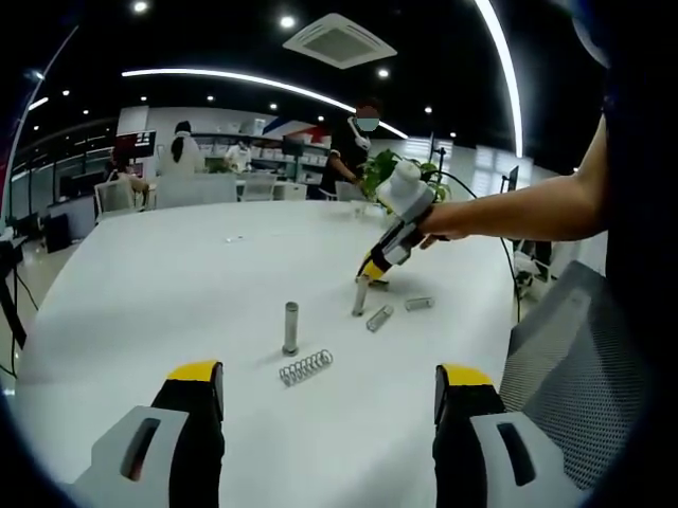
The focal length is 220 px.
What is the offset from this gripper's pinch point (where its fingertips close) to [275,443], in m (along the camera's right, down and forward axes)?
(-0.046, 0.073, 0.004)

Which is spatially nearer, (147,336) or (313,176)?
(147,336)

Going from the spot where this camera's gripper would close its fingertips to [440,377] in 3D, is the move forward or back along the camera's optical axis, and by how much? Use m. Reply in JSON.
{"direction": "back", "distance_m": 0.023}

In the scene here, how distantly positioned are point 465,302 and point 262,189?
10.151 ft

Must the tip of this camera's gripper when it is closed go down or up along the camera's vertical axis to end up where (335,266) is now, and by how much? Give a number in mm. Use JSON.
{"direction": "up", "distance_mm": 52}

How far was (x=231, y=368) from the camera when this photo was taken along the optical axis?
17.9cm

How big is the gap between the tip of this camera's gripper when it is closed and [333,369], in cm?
9.8

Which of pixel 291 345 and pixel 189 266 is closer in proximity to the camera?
pixel 291 345

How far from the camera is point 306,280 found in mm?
371

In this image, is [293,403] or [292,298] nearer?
[293,403]

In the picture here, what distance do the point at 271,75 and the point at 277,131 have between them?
180.8cm

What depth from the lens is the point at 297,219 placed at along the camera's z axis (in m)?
0.827

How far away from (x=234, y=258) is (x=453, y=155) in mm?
5214

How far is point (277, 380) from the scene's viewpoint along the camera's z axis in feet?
0.586

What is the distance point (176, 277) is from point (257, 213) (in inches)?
23.95

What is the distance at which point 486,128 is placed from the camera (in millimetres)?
3111

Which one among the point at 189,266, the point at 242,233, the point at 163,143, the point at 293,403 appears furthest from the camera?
the point at 163,143

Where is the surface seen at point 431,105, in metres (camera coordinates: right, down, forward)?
(1.851, -2.995, 3.171)

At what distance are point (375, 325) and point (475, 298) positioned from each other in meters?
0.257

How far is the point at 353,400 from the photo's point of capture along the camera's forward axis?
0.169 m

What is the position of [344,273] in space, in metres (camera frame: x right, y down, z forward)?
(0.020, 0.020, 0.420)

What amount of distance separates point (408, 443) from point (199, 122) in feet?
18.090

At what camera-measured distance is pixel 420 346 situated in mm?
246

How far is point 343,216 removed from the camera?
1011 mm

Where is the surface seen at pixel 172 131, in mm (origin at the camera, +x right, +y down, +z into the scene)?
(-3420, -2770, 3173)

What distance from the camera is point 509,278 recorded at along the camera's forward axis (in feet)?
1.748

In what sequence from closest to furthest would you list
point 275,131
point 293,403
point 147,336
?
point 293,403 → point 147,336 → point 275,131
